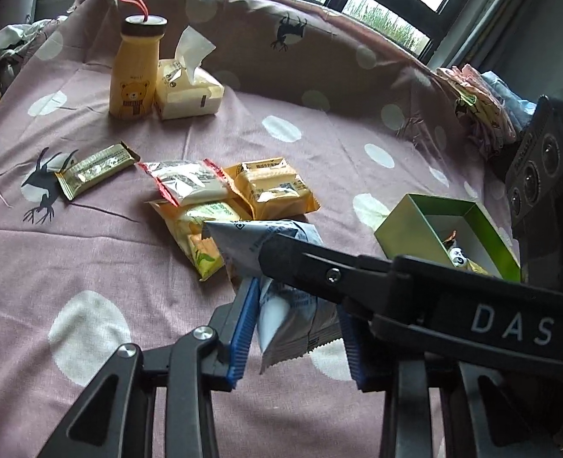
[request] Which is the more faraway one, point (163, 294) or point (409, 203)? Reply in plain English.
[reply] In this photo, of point (163, 294) and point (409, 203), the more distant one is point (409, 203).
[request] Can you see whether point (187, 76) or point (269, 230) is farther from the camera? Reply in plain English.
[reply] Between point (187, 76) and point (269, 230), the more distant from the lens is point (187, 76).
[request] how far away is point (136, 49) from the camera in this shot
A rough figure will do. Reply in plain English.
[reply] From where the picture was taken, point (136, 49) is about 225 mm away.
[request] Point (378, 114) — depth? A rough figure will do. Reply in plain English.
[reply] Relative to the camera, point (378, 114) sits at a depth of 556 mm.
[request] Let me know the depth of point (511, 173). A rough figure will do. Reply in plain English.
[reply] Point (511, 173) is at a depth of 107 mm.
